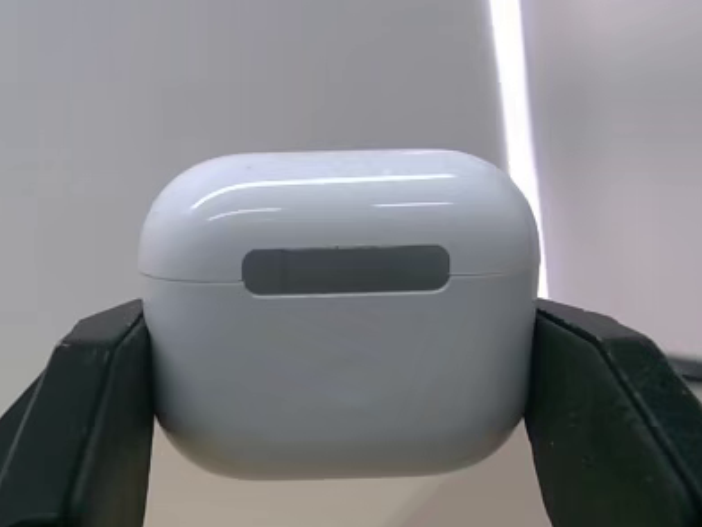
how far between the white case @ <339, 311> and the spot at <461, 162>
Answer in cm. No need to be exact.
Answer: ~2 cm
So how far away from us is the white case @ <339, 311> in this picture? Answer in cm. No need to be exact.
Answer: ~8 cm
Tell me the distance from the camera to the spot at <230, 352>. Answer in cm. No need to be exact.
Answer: ~8 cm
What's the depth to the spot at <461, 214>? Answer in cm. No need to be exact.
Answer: ~8 cm
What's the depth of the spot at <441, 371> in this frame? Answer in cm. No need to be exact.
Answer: ~9 cm
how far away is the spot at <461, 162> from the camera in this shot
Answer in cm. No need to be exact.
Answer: ~9 cm
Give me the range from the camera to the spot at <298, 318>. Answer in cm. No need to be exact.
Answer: ~8 cm
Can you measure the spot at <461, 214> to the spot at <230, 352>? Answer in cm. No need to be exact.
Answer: ~3 cm
